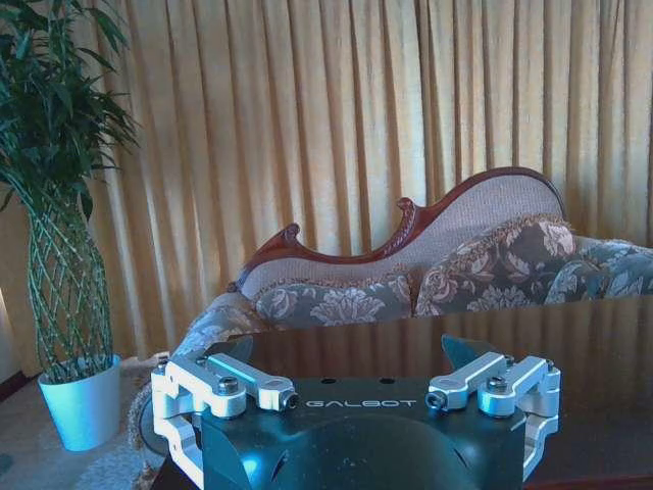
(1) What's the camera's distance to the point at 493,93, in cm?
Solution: It's about 247.7 cm away.
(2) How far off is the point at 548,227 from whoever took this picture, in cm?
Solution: Close to 174.2 cm.
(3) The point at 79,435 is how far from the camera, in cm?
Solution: Roughly 178.5 cm from the viewpoint.
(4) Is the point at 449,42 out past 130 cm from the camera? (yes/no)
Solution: Yes
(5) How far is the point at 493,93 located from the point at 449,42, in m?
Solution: It comes to 0.412 m.
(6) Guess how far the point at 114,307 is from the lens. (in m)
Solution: I'd estimate 2.494 m.
